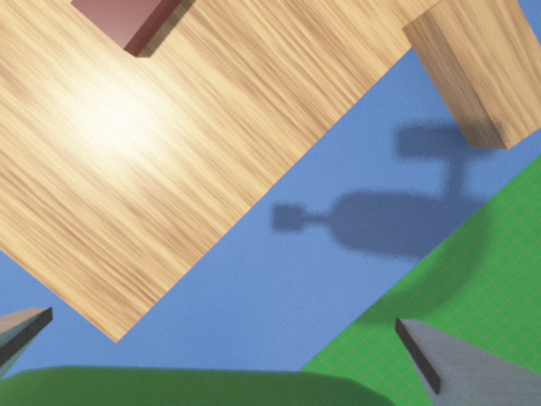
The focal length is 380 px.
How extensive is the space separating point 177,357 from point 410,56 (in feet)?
1.06

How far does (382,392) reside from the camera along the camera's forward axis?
1157 mm

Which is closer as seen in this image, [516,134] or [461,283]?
[516,134]

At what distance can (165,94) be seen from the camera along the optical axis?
0.975ft

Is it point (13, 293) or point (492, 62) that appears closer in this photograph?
point (492, 62)

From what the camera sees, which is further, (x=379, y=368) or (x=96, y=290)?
(x=379, y=368)

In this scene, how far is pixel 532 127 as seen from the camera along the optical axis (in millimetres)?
266

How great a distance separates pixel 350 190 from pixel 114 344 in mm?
247

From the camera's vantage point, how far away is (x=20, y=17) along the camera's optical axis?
0.28m

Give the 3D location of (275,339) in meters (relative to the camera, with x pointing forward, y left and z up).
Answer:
(0.342, -0.005, -0.123)

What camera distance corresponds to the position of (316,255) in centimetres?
32.9

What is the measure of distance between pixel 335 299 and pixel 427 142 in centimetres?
15.5

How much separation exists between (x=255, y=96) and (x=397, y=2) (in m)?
0.13

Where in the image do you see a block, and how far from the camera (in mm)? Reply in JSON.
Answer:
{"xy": [482, 68], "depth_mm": 257}

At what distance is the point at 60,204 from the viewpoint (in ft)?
1.02

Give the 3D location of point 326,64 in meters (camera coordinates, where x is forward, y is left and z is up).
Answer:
(0.299, -0.044, 0.109)

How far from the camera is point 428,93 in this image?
0.31 m

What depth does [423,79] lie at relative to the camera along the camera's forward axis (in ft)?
1.00
